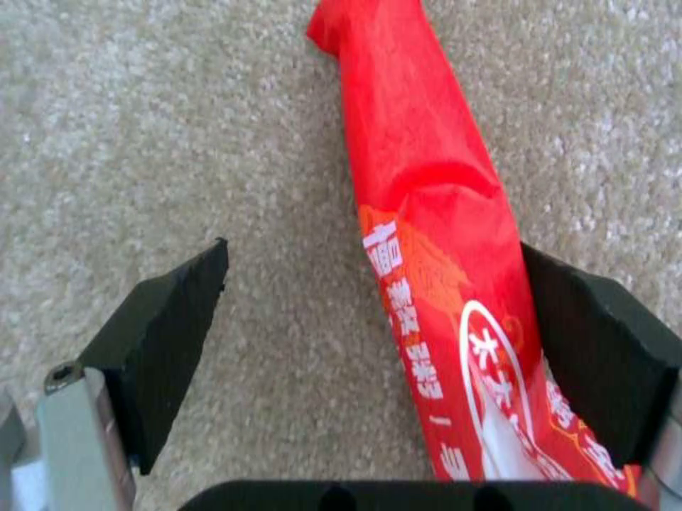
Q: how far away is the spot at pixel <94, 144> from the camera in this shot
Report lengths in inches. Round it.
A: 5 in
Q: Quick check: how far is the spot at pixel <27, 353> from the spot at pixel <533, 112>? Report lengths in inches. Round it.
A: 8 in
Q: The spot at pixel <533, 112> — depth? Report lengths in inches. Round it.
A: 5 in
